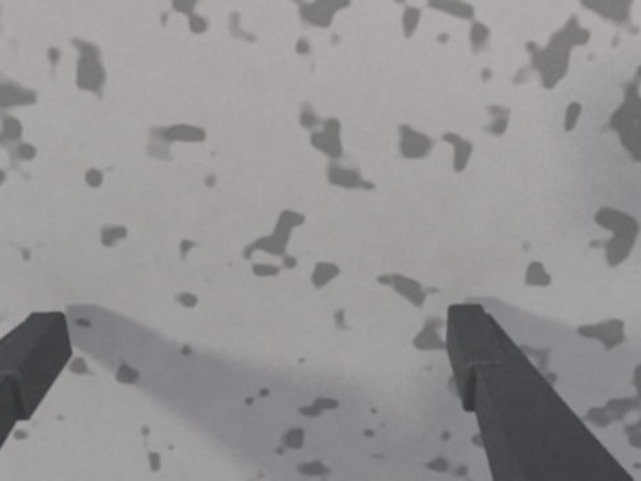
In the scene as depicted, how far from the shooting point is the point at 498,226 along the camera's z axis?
12.5 centimetres

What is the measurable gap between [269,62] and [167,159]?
0.03 meters

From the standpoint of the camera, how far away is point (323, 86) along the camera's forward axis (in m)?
0.12

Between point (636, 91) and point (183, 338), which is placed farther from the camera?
point (183, 338)

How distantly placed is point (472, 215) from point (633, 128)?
3.2cm

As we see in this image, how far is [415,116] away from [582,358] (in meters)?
0.06

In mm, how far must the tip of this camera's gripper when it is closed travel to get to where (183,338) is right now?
18

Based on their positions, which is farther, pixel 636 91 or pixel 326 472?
pixel 326 472

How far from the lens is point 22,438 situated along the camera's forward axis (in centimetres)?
14.6

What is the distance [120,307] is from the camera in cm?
13.3

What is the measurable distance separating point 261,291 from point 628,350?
0.07 meters

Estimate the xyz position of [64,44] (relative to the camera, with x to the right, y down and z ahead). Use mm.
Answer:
(-42, -32, 114)

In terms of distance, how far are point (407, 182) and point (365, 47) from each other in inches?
0.98

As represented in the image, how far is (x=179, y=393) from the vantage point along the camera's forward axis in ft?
0.46

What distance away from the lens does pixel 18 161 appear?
0.12 m

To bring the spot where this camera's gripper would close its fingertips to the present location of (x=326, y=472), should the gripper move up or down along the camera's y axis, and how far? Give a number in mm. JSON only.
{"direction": "down", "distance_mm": 34}

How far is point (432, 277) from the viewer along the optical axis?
130mm

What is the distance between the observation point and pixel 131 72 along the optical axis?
0.12 m

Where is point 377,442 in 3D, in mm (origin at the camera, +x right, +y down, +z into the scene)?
(12, 43, 145)

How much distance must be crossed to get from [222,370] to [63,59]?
65 millimetres

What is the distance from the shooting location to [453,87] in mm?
116

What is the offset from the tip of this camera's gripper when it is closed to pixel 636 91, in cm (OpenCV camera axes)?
(6.6, -4.2, -1.2)

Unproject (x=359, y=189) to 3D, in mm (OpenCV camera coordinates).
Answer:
(7, -9, 123)
